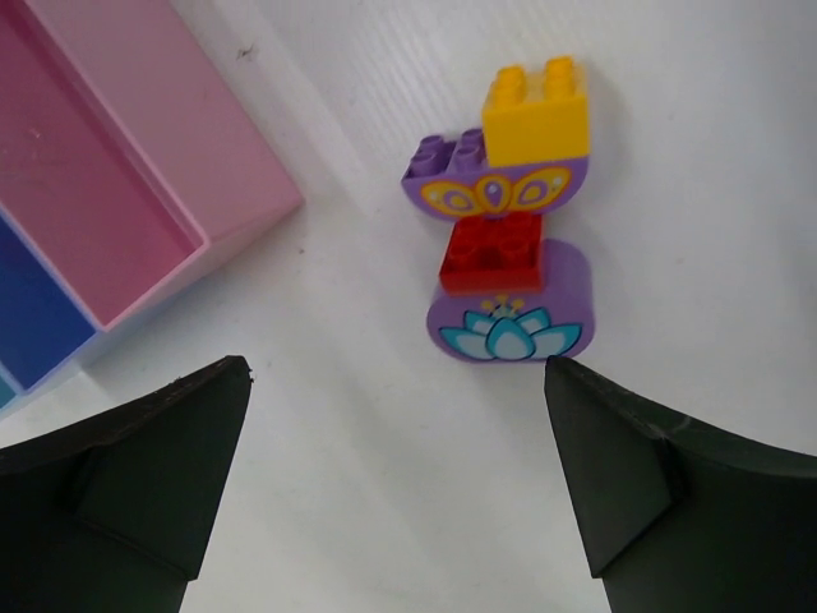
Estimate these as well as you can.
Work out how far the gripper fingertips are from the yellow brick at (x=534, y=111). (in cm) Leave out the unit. 8.7
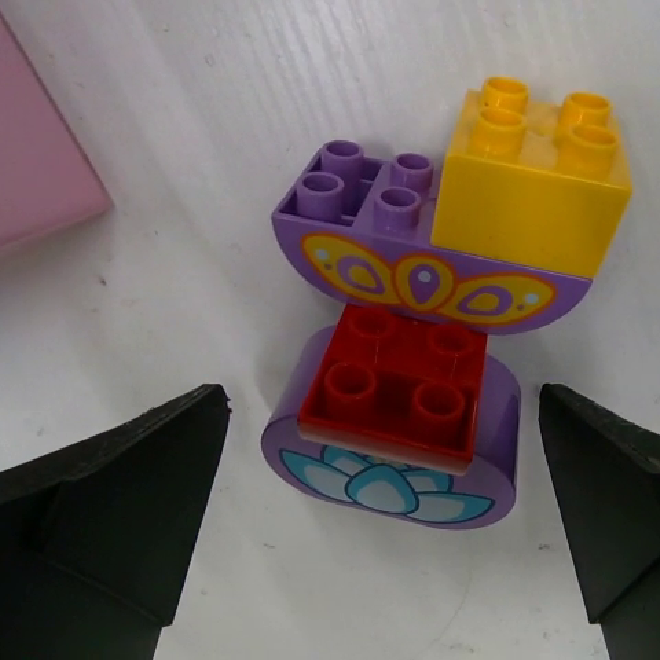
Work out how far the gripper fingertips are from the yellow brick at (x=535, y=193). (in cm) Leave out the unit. 7.7
